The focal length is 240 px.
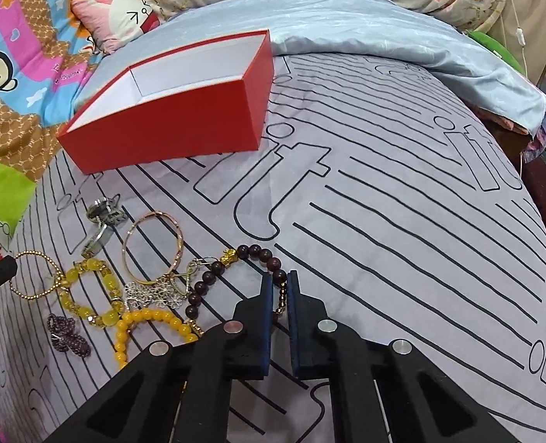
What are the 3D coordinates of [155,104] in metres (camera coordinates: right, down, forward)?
(-0.090, -0.089, 0.152)

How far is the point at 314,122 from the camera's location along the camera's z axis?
0.680ft

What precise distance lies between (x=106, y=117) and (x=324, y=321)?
0.721 ft

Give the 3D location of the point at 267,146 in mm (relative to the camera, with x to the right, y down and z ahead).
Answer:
(-5, -63, 196)

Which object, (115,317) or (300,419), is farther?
(115,317)

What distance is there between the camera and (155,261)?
0.154 m

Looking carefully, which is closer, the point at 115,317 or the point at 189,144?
the point at 115,317

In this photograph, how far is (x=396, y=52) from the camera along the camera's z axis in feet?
0.946

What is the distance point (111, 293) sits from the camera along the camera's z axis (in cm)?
14.0

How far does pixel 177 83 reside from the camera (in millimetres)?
302

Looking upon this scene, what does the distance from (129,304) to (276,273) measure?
0.344 ft

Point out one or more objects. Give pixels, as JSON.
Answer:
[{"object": "dark brown bead bracelet", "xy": [240, 267]}, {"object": "silver flower chain", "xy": [155, 293]}]

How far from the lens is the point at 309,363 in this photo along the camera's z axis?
6.0 centimetres

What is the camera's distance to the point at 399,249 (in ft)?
0.439

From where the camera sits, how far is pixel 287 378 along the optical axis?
0.346 ft

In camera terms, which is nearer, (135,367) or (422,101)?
(135,367)

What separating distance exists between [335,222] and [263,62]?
0.178m
